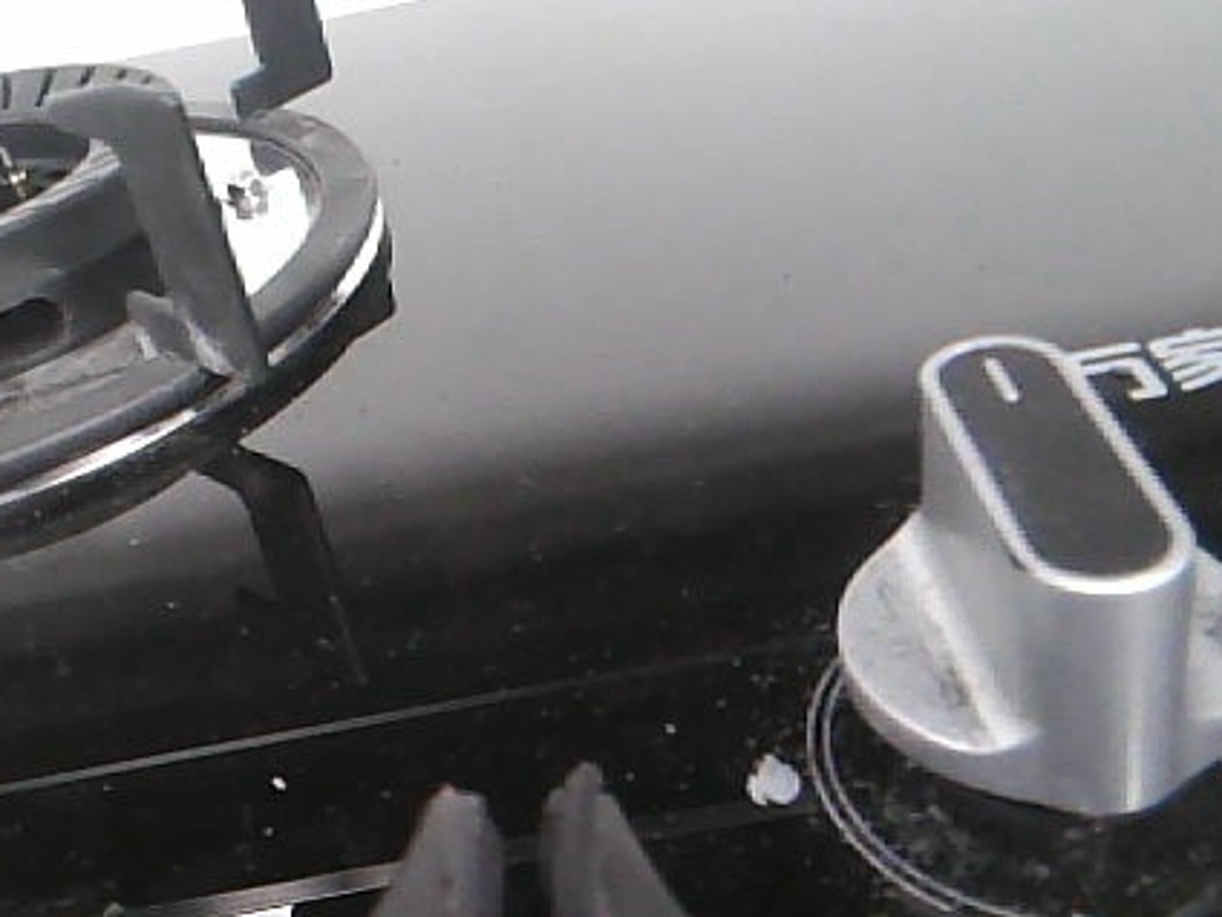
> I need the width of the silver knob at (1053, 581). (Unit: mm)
41 mm
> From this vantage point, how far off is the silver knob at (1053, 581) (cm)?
13.4 cm
